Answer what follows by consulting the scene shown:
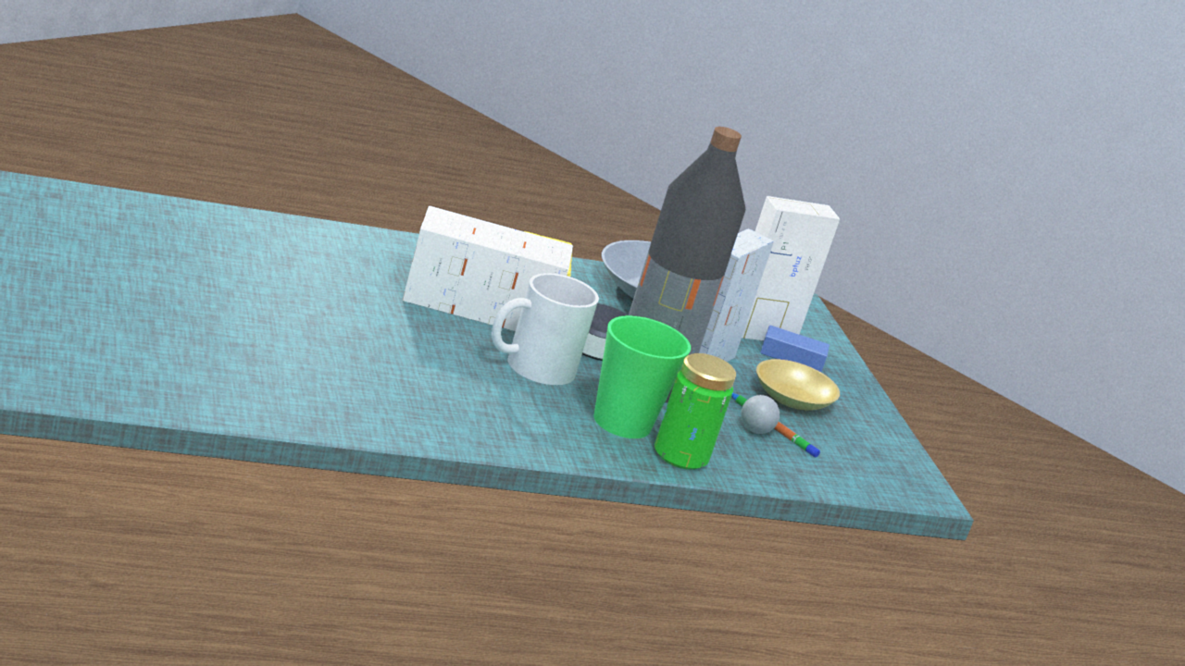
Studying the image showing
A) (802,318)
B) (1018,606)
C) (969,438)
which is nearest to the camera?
(802,318)

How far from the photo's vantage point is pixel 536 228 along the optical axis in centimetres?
473.3

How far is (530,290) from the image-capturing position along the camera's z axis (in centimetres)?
216.9

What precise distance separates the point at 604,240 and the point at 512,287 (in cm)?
252.7

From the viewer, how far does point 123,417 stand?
1892mm

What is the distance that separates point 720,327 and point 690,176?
0.230 meters

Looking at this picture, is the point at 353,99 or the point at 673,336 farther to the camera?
the point at 353,99

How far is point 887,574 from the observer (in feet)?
12.160

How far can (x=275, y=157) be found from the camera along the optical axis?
15.378ft

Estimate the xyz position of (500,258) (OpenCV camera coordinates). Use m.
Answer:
(-0.104, -0.084, 2.248)

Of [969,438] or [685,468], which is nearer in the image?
[685,468]

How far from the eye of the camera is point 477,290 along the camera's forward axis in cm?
226.6

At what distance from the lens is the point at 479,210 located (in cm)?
473.4

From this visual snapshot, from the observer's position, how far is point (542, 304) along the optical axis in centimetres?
215.4

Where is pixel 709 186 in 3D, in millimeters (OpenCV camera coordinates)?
(125, -156, 2125)

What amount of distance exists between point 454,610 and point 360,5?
269.3 centimetres

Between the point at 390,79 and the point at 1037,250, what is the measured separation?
1.859m
